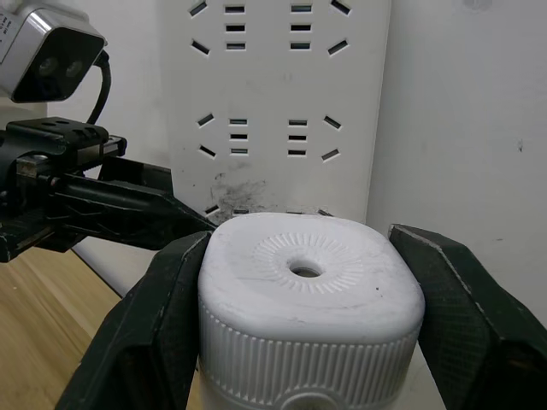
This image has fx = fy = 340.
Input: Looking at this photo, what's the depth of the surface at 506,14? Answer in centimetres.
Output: 10.6
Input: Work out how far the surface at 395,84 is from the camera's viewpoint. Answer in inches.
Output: 5.1
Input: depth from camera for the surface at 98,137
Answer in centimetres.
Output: 16.2
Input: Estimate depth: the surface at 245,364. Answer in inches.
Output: 2.7
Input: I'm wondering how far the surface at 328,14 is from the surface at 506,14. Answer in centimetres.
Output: 5.7
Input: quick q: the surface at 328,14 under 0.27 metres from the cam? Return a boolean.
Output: True
